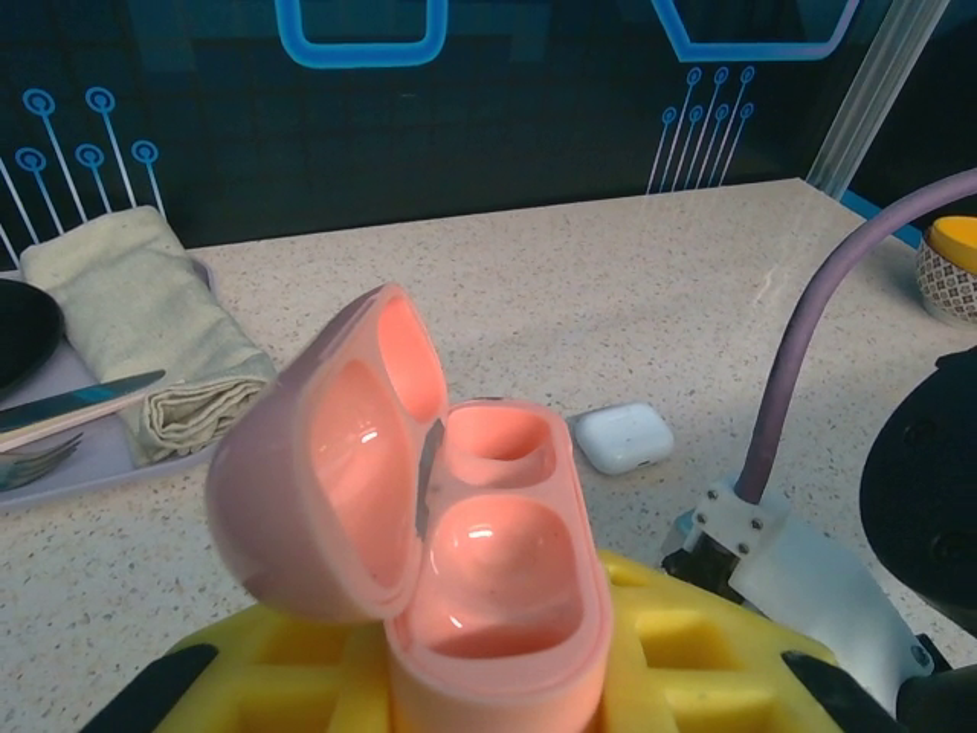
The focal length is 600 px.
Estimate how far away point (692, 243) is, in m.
0.61
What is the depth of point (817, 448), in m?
0.41
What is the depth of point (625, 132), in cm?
62.1
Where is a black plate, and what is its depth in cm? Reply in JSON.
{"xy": [32, 319], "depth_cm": 39.8}
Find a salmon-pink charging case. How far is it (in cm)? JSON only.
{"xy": [368, 500], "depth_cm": 6.1}
